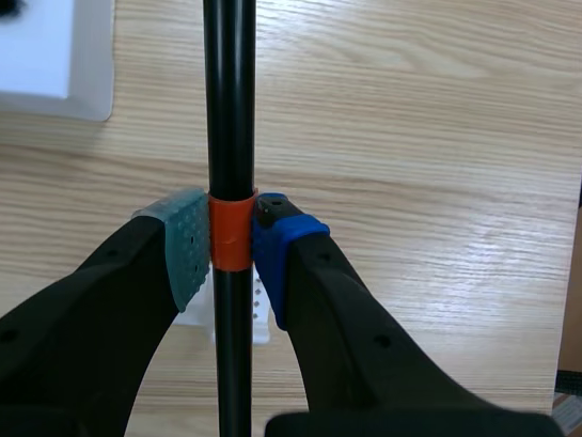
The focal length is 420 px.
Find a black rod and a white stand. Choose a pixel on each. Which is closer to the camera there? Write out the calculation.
Black rod: at (230, 100), depth ≈ 10.1 cm
White stand: at (261, 322), depth ≈ 25.9 cm
Compare the depths: 10.1 < 25.9
Answer: black rod
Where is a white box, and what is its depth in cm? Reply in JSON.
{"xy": [41, 59], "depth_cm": 17.8}
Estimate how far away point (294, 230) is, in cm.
9.5
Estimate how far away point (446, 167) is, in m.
0.29
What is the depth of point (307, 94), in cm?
27.6
